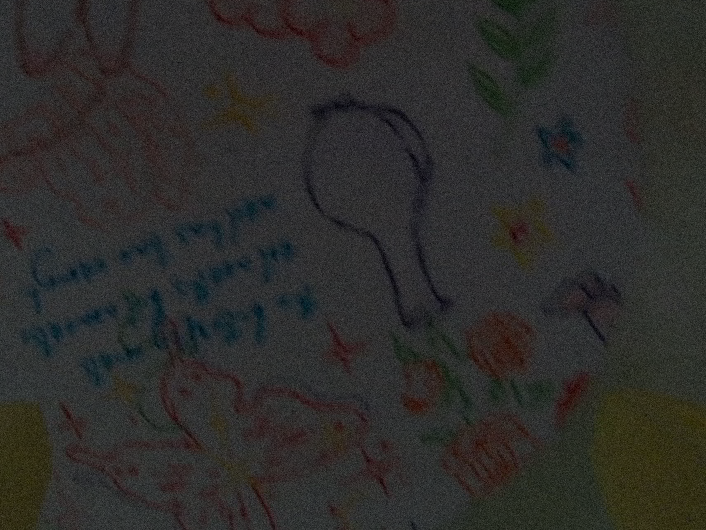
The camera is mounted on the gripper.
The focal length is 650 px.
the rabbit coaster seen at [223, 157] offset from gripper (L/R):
Left 19 mm.
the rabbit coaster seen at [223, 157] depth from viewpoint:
129 mm.
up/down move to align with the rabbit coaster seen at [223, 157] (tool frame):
Up 21 mm.
